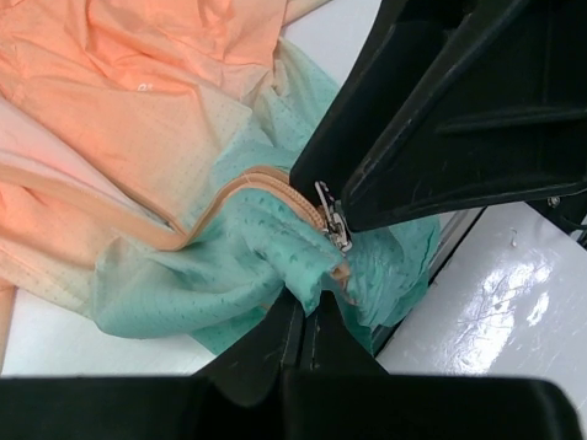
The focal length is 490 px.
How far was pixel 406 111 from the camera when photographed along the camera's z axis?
0.13 metres

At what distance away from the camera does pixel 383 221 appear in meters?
0.14

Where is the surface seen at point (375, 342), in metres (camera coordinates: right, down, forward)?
(0.073, 0.108, 0.420)

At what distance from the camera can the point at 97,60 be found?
1.643ft

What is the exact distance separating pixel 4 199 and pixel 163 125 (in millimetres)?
155

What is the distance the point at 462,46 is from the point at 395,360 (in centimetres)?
33.6

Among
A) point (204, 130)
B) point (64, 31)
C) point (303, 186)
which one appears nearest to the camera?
point (303, 186)

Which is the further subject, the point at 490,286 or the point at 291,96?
the point at 291,96

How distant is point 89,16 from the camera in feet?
1.67

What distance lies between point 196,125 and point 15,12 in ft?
0.75

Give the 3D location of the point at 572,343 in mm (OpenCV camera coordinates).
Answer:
(259, 115, 423)

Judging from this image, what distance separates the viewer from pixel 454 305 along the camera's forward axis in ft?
1.42

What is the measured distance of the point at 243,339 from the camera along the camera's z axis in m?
0.10

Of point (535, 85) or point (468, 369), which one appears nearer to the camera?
point (535, 85)

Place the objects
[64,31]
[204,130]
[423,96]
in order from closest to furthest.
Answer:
[423,96] < [204,130] < [64,31]

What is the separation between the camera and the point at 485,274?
44.3 centimetres

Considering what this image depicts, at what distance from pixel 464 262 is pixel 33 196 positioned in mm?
401

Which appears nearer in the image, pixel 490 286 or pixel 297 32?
pixel 490 286

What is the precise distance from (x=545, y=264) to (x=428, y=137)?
1.240ft

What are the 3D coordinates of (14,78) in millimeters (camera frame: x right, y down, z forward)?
(-272, -138, 496)

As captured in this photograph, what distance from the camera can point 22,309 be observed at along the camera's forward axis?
1.405ft

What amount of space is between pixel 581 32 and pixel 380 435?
14.5cm

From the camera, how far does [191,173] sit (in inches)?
18.27
